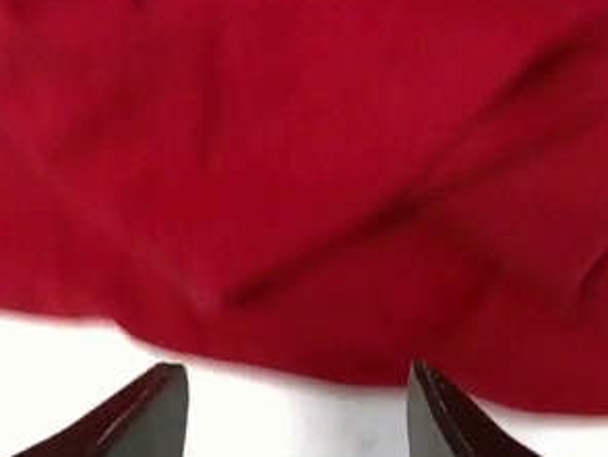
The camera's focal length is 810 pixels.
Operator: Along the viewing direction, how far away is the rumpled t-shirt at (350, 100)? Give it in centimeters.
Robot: About 18.9 centimeters.
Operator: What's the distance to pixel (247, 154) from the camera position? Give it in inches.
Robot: Depth: 7.6 inches.
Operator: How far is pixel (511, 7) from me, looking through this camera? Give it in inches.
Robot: Roughly 7.2 inches from the viewpoint.
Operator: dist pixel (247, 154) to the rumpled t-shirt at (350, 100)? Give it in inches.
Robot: Roughly 1.1 inches.
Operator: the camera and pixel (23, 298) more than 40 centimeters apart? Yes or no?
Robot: No
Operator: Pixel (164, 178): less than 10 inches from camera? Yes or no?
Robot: Yes
